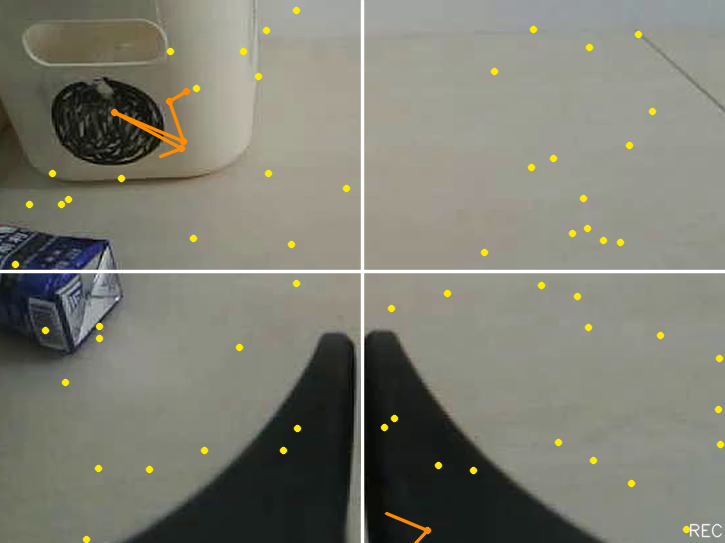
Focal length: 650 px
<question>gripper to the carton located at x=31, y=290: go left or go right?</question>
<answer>left</answer>
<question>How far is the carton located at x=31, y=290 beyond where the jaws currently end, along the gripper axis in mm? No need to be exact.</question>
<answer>179 mm</answer>
